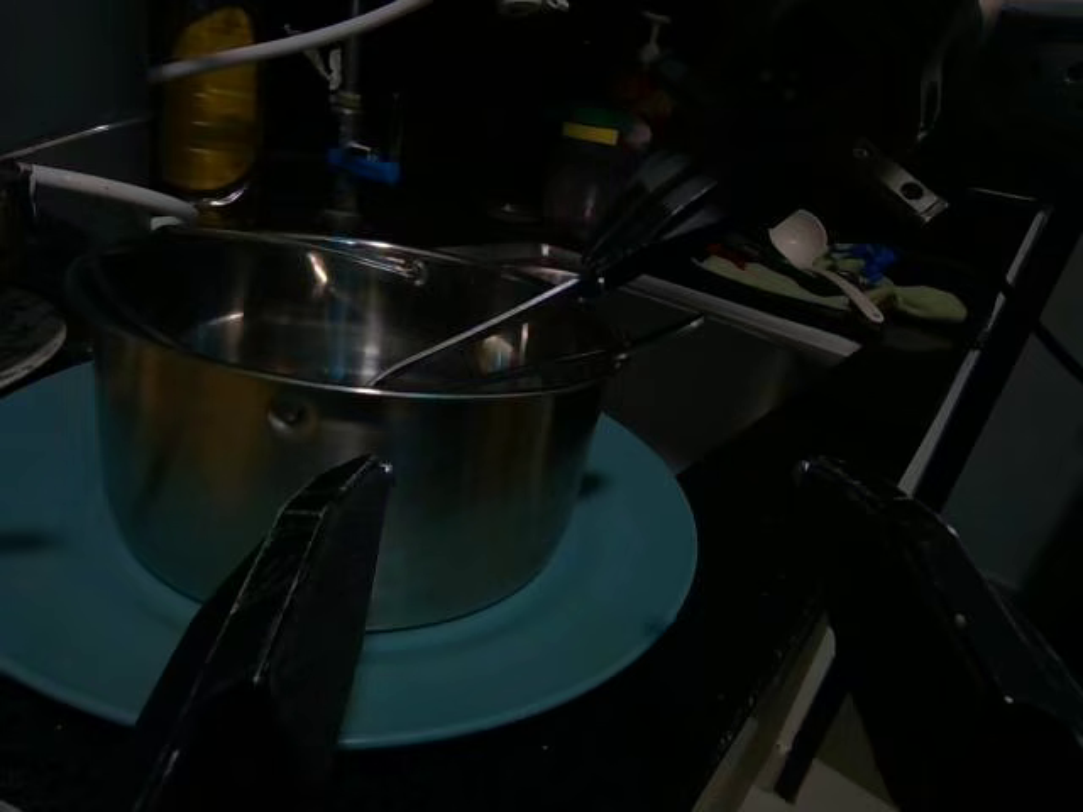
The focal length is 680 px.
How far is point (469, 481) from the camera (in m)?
0.160
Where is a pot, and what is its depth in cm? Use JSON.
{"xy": [276, 415], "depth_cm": 14.4}
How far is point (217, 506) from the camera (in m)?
0.156
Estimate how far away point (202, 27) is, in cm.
50.7
